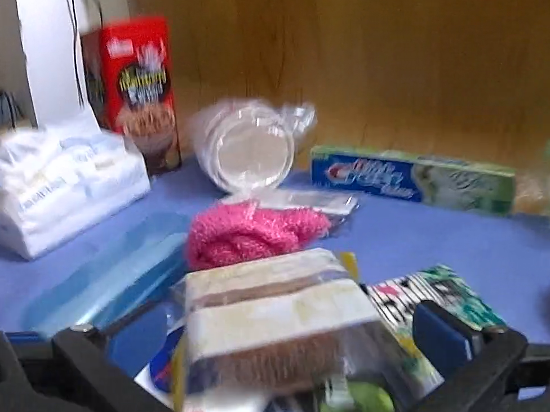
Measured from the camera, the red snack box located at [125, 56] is 40 cm away.
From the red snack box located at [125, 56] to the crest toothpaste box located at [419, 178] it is 32 cm.
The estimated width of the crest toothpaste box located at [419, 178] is 4 cm.
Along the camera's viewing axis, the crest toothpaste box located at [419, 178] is 35 cm out.
